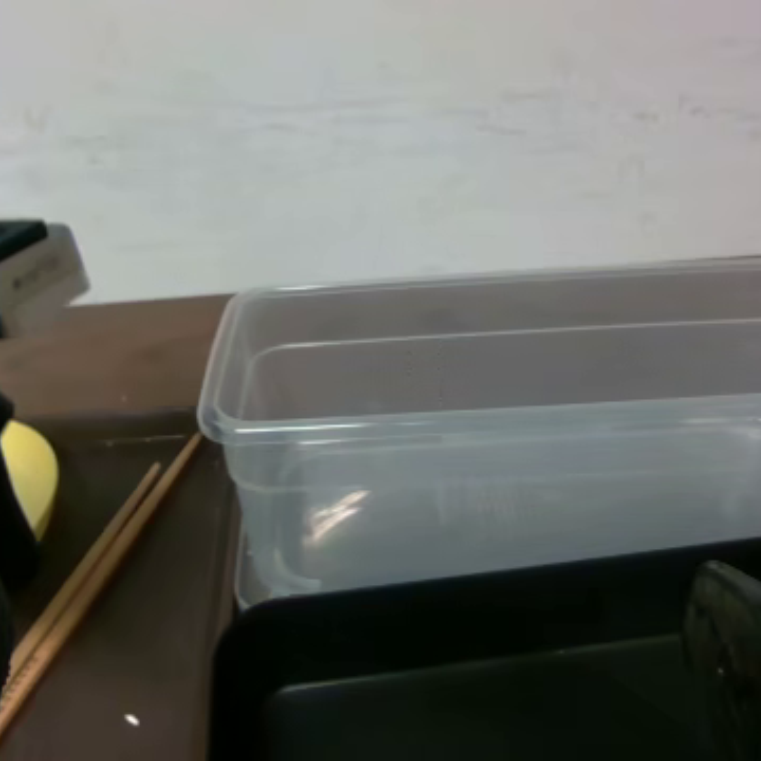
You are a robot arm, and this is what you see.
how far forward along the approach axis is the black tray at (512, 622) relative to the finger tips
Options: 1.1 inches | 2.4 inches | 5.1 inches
5.1 inches

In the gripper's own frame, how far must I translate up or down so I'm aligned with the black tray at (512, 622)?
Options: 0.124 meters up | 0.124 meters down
0.124 meters down

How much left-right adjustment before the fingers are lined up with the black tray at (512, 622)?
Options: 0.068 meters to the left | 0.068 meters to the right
0.068 meters to the right

